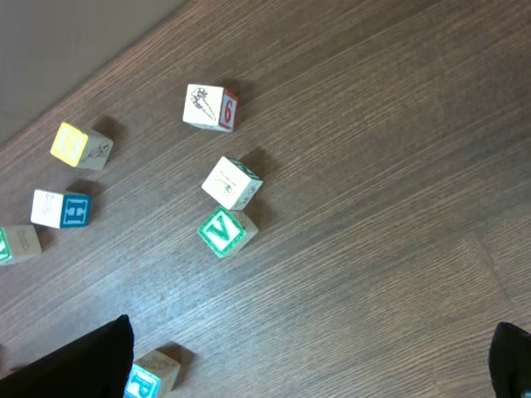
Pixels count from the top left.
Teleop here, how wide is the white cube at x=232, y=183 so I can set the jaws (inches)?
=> 1.4
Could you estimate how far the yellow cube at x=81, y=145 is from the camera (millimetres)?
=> 305
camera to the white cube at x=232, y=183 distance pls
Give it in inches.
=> 11.0
